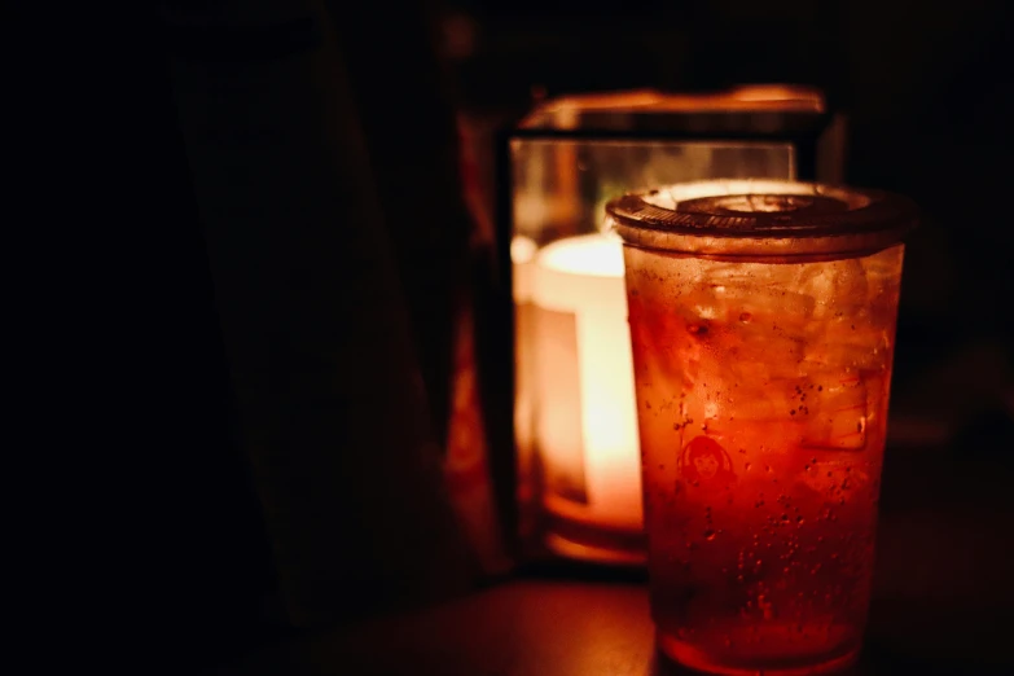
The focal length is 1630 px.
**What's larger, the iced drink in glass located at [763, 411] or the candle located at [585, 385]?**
The iced drink in glass

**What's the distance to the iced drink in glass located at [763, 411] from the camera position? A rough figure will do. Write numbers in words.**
Fifty centimetres

